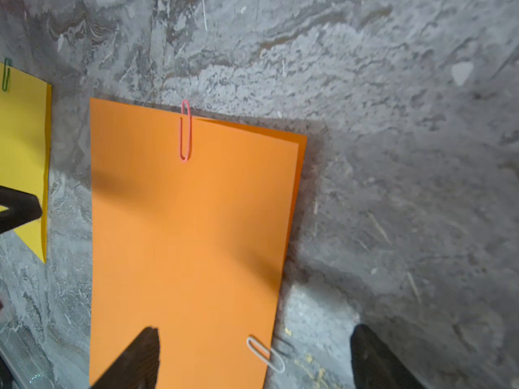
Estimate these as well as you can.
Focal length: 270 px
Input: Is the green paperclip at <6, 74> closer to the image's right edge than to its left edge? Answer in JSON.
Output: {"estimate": "no"}
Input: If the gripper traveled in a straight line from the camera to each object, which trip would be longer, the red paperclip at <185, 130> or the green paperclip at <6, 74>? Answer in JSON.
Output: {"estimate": "the green paperclip"}
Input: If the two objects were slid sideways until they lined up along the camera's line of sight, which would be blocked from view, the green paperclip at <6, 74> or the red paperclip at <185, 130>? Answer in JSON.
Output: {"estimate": "the green paperclip"}
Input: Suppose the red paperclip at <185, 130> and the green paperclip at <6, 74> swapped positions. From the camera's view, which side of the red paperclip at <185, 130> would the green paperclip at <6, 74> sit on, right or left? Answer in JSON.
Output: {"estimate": "right"}
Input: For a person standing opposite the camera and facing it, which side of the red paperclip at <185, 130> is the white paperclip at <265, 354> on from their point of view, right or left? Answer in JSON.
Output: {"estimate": "left"}
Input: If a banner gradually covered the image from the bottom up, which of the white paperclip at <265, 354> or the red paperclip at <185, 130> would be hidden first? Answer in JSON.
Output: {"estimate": "the white paperclip"}
